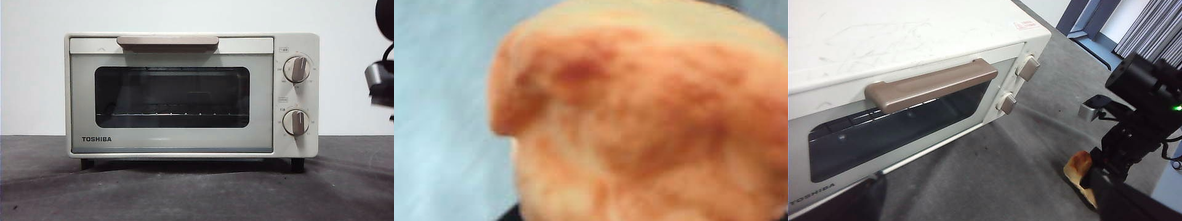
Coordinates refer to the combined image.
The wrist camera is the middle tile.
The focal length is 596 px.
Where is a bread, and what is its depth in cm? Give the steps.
Position in the image: (658, 172)
Edges: (490, 75), (778, 218)
Span in the image = sqrt((778 - 490)**2 + (218 - 75)**2) = 322 px
Real span ~ 4.6 cm
Distance from the camera = focal length * real span / span in the image = 596 * 4.6 / 322 = 8.5 cm
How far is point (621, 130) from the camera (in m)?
0.078
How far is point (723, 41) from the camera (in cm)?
8.5
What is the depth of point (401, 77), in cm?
14.5
